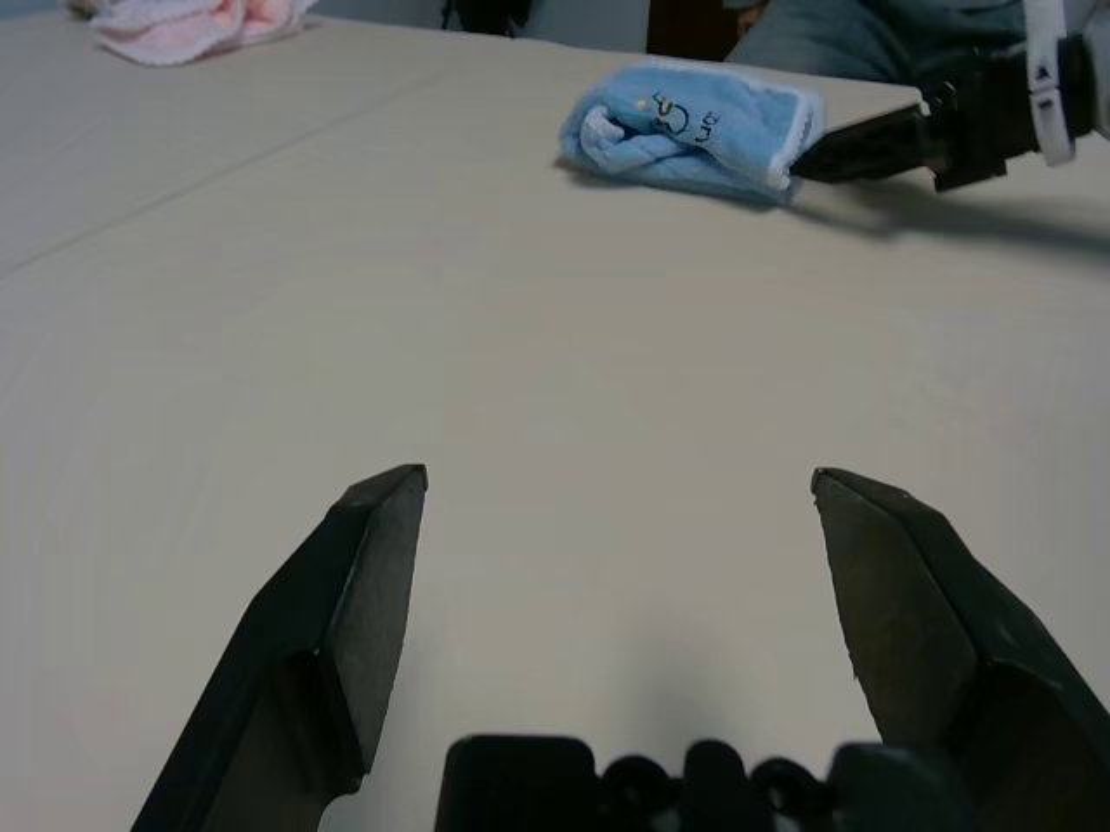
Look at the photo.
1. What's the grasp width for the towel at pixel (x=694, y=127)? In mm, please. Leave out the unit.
81
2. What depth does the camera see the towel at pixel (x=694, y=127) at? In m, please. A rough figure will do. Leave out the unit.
0.42
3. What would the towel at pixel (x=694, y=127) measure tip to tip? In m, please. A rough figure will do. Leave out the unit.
0.15
